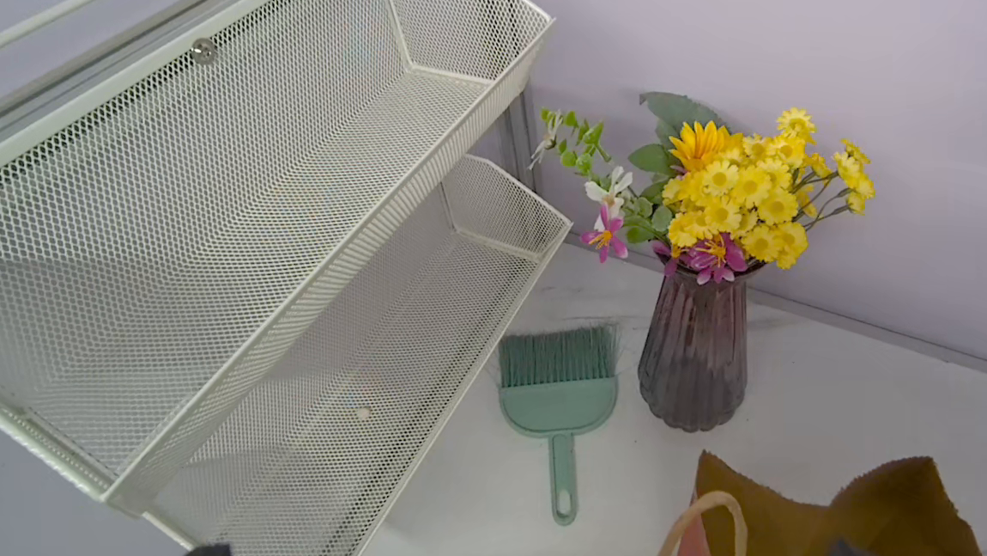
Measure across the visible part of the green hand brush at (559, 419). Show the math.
Actual span ≈ 18.8 cm
Endpoints: (558, 332), (561, 524)
Span in the image = √((561 - 558)² + (524 - 332)²) = 192 px
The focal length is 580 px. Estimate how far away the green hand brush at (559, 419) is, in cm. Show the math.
Distance from the camera = focal length × actual span / span in the image = 580 × 18.8 / 192 = 56.8 cm
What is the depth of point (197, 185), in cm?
33.4
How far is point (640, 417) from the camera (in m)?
0.574
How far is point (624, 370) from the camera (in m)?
0.610
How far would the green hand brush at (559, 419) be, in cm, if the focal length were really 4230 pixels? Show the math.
Distance from the camera = focal length × actual span / span in the image = 4230 × 18.8 / 192 = 414.2 cm
